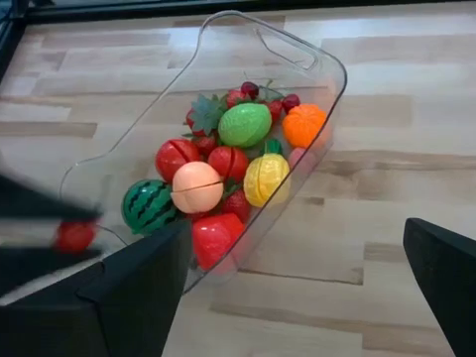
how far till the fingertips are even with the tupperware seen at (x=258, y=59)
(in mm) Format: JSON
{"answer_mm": 369}
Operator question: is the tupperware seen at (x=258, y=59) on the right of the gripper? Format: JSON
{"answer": false}
